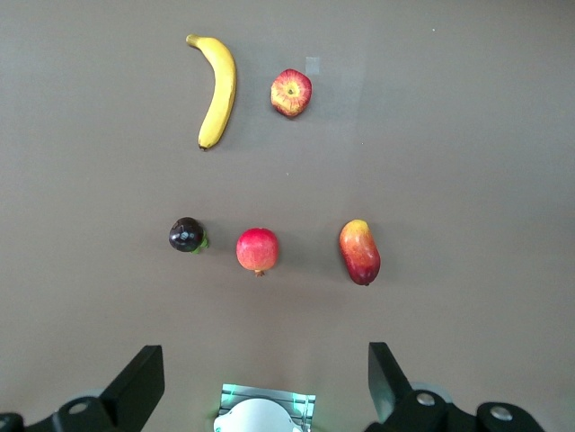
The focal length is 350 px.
Query: How wide is the apple near x=292, y=85, so I know how far to open the claw (inches)?
Result: 2.6 inches
Query: Measure the straight-line distance from the banana near x=216, y=53 to the apple near x=292, y=85. Answer in inches.
Result: 5.6 inches
